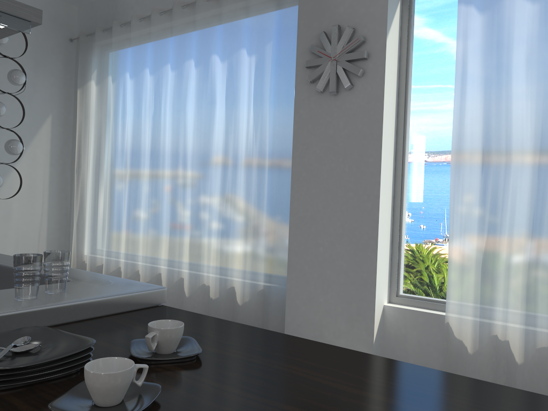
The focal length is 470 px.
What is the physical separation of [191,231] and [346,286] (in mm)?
1649

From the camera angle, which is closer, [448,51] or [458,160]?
[458,160]

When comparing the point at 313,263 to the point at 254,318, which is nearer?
the point at 313,263

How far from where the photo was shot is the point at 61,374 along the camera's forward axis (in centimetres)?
87

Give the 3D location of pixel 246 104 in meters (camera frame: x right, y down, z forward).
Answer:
(-0.23, -0.87, 4.08)

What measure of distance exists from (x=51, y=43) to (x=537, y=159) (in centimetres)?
526

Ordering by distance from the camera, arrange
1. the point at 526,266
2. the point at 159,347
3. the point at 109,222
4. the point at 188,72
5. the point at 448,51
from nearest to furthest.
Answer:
the point at 159,347 < the point at 526,266 < the point at 448,51 < the point at 188,72 < the point at 109,222

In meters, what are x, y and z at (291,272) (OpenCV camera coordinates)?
(0.14, 0.52, 3.71)

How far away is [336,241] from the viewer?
3.49 meters

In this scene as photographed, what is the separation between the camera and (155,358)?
0.97 metres

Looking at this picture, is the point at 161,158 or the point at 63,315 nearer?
the point at 63,315

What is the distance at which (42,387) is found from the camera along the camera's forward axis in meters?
0.84

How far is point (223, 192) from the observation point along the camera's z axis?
4.22 meters

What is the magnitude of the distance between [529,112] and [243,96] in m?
2.27

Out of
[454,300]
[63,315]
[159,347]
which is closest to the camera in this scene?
[159,347]

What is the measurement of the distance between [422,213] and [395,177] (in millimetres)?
325

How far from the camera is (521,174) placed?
2857 millimetres

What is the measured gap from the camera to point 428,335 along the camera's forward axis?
127 inches

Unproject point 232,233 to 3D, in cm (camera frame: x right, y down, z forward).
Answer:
(-37, 25, 422)

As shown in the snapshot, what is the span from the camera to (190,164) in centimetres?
446

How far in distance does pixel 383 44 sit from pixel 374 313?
1.87m

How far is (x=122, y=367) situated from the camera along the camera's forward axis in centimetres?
81

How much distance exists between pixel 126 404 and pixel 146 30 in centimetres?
486
